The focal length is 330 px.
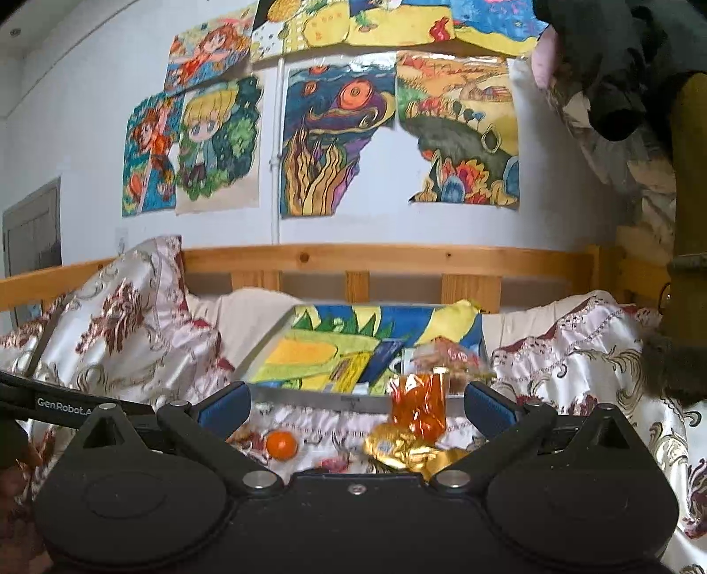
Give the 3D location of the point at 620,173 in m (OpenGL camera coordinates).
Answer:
(0.420, 0.210, -0.369)

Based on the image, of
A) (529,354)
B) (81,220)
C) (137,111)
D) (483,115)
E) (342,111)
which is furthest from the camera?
(81,220)

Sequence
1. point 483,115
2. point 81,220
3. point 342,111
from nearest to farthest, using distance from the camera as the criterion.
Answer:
point 483,115
point 342,111
point 81,220

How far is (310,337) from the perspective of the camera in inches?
23.55

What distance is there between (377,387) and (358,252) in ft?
0.94

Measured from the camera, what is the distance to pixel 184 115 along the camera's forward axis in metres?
0.70

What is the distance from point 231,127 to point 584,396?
2.862 ft

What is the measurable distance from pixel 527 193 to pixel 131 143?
1.10m

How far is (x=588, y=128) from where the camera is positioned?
0.41 meters

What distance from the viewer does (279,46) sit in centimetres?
60.3

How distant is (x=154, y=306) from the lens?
0.55m

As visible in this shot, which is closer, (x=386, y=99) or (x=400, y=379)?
(x=400, y=379)

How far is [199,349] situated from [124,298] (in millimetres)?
157

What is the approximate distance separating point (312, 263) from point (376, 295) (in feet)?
0.47

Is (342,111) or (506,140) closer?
(506,140)

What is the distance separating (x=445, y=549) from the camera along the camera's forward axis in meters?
0.04

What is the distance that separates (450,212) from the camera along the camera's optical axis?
0.65 metres

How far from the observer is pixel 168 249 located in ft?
2.09

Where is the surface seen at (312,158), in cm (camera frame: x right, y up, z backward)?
(-9.9, 32.2, -67.3)

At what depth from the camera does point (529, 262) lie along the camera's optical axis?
57.2cm

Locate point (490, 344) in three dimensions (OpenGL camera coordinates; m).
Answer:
(0.207, -0.061, -0.483)

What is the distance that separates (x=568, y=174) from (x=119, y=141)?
49.78 inches

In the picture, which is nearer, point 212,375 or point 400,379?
point 400,379
